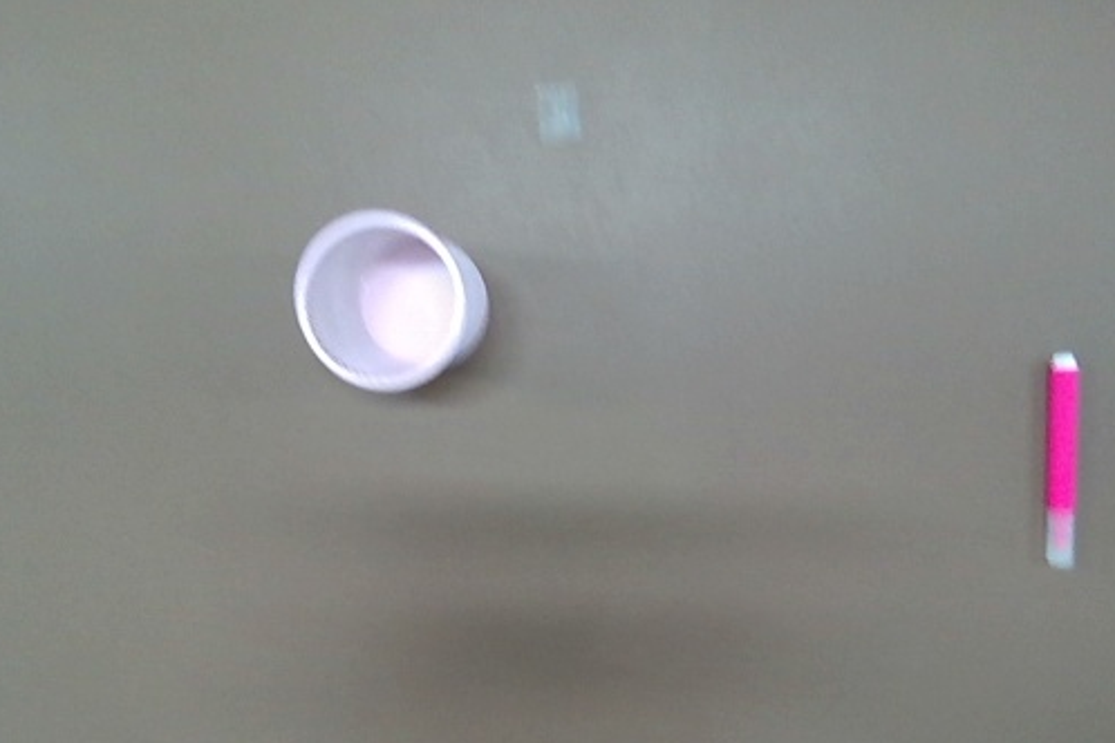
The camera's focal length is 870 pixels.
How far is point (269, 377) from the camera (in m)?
0.552
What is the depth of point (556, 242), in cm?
52.5
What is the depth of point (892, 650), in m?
0.567
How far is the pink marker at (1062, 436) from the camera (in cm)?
55.0
